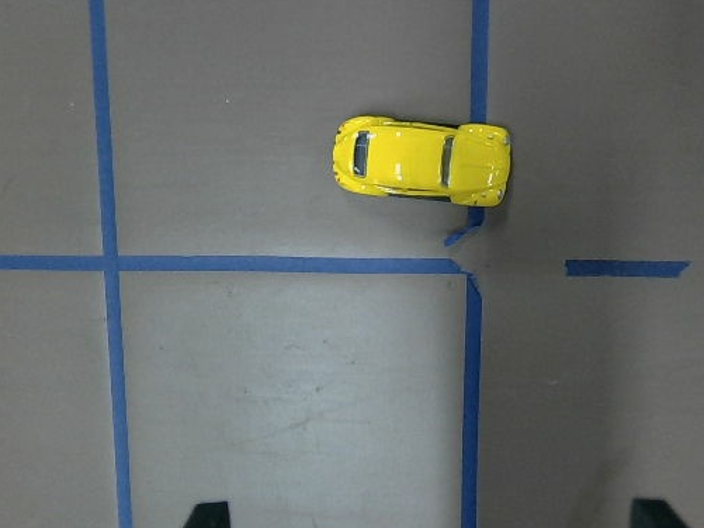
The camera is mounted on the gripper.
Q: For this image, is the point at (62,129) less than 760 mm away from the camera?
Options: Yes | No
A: Yes
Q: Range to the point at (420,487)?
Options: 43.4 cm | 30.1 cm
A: 43.4 cm
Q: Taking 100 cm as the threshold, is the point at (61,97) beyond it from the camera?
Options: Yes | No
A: No
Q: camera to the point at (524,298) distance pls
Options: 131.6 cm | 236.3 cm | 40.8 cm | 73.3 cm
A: 40.8 cm
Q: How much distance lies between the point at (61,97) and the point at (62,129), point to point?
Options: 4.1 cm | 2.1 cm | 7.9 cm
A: 2.1 cm
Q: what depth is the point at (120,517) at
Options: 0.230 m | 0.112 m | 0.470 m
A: 0.470 m
